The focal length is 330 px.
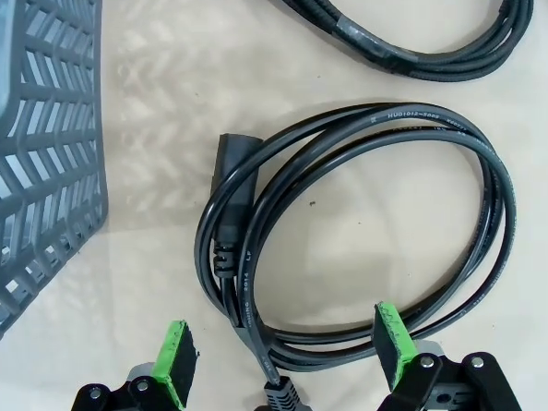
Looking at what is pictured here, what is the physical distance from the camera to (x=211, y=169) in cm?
15.4

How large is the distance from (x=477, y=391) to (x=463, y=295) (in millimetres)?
123

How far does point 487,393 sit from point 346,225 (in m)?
0.107

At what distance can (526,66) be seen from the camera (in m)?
0.148

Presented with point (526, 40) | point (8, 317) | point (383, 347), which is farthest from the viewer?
point (526, 40)

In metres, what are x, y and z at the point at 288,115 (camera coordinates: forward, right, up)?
(0.150, 0.006, 0.041)

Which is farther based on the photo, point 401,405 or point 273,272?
point 273,272

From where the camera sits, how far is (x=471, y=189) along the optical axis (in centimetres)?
16.4

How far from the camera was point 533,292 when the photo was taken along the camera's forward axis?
0.187 meters

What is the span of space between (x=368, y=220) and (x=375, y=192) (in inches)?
0.57

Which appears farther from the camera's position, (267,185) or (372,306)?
(372,306)

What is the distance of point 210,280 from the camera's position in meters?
0.150

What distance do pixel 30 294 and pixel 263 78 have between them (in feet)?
0.418

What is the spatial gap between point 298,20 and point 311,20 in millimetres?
14

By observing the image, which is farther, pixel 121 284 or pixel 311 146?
pixel 121 284

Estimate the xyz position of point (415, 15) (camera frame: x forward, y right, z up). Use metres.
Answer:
(0.140, 0.071, 0.097)

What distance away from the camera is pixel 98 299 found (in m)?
0.166

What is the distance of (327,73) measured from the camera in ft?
0.479

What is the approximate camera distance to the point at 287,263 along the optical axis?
167 millimetres

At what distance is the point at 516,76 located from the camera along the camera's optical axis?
0.149 metres

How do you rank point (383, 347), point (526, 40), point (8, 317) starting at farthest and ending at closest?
point (526, 40), point (383, 347), point (8, 317)

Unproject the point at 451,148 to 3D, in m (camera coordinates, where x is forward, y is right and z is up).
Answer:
(0.158, 0.094, 0.031)

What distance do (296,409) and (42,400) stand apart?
20.3 centimetres
